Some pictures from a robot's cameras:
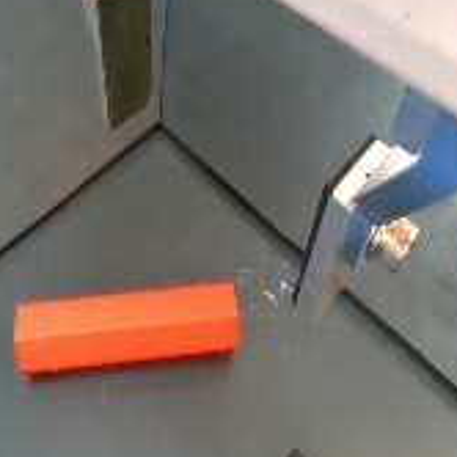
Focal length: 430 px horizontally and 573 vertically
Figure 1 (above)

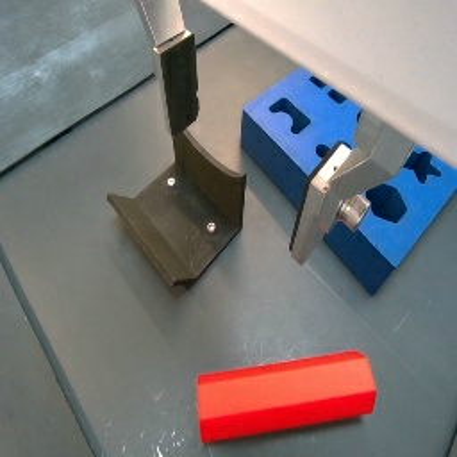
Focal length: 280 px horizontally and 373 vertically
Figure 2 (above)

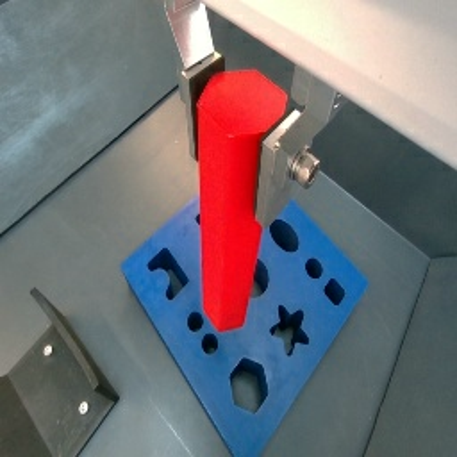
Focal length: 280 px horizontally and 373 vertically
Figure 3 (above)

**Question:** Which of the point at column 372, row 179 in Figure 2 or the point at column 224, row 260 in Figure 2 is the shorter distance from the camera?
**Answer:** the point at column 372, row 179 in Figure 2

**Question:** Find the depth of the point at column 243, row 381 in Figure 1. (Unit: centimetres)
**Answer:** approx. 30.6 centimeters

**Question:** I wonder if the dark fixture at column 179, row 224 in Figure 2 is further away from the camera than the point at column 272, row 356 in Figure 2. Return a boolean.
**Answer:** true

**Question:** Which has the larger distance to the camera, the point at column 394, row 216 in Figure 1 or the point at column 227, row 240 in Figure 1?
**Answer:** the point at column 227, row 240 in Figure 1

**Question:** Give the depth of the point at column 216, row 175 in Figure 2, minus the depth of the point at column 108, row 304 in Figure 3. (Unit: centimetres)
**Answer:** -6.9 centimeters

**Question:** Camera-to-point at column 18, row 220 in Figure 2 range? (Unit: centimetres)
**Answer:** approx. 34.7 centimeters

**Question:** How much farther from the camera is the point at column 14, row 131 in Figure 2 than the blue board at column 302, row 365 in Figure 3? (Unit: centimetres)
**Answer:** 6.6 centimeters

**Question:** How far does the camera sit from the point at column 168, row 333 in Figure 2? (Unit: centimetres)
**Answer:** approx. 28.8 centimeters

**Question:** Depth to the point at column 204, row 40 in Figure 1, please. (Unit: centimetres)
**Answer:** approx. 41.7 centimeters

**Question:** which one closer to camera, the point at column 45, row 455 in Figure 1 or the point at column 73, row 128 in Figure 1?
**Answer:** the point at column 45, row 455 in Figure 1

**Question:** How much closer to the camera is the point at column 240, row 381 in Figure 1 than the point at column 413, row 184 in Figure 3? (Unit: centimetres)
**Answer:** 10.4 centimeters

